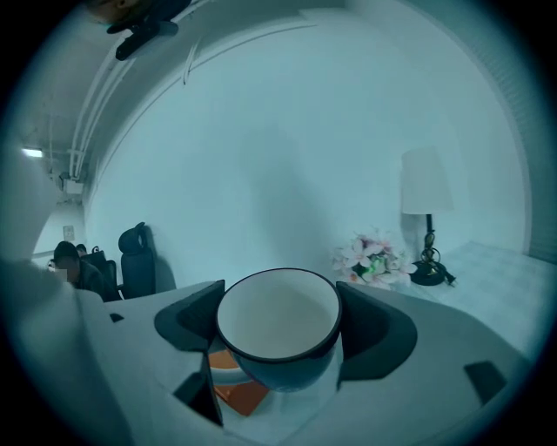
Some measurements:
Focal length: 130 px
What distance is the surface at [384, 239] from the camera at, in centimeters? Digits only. 24.8
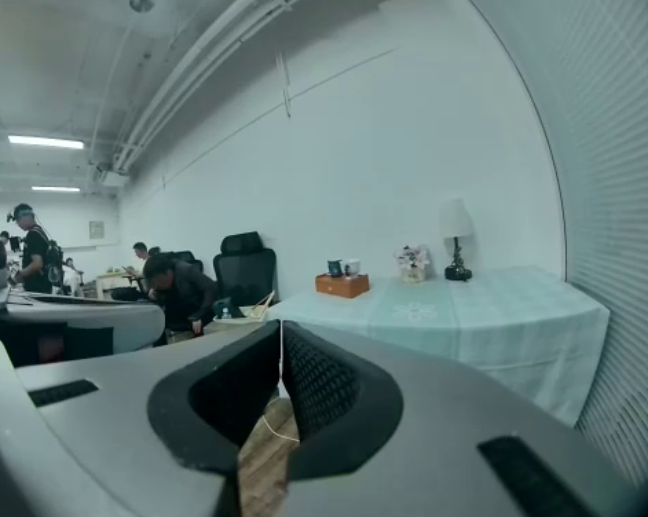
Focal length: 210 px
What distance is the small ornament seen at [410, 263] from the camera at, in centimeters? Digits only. 99.4
